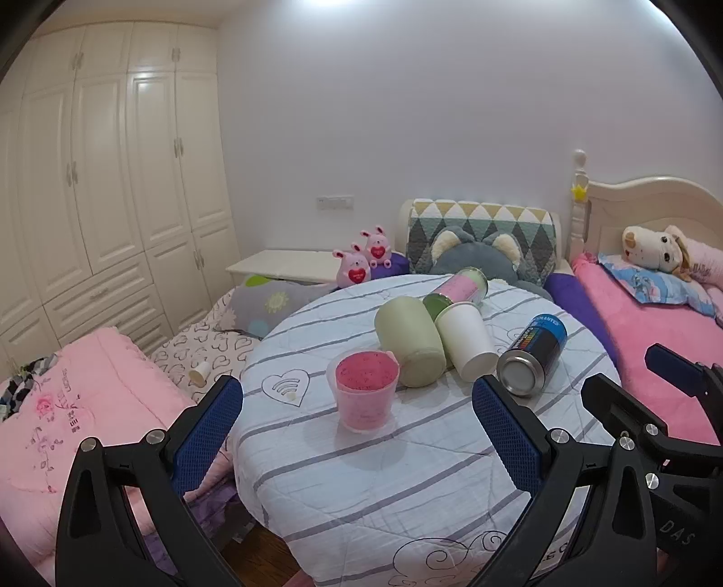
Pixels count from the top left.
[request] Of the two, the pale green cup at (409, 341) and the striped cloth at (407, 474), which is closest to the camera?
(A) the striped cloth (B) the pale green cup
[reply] A
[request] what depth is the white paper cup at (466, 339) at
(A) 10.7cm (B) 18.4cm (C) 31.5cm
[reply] C
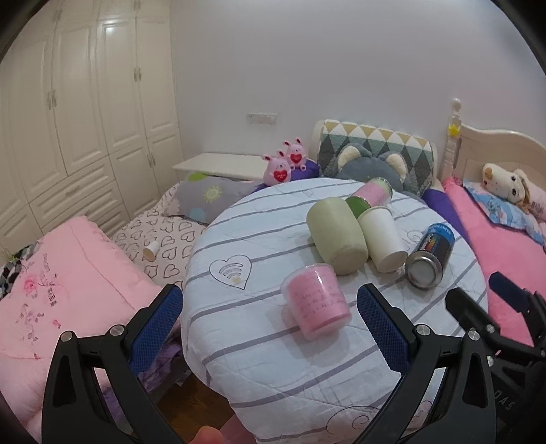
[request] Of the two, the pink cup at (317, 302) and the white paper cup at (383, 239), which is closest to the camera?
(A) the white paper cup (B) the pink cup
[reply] B
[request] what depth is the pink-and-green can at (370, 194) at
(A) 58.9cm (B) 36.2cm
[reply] B
